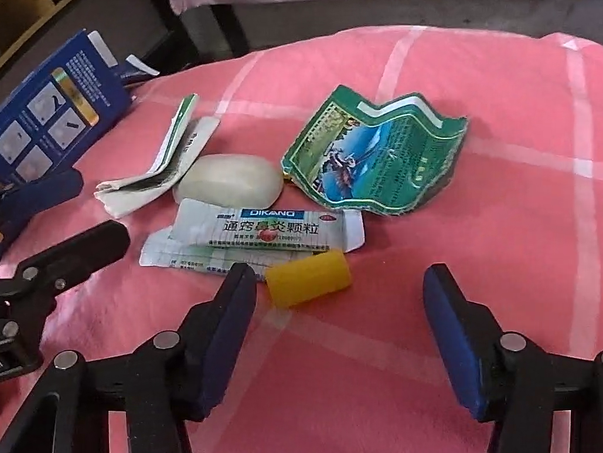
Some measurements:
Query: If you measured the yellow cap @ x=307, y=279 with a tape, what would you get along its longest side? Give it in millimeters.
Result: ~30 mm
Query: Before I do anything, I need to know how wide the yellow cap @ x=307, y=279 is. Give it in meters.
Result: ~0.015 m
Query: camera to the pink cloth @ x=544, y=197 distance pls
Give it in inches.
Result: ~5.1 in
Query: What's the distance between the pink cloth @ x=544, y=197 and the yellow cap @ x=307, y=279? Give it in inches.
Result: ~3.9 in
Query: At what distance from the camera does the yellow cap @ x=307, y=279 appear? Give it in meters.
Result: ~0.122 m
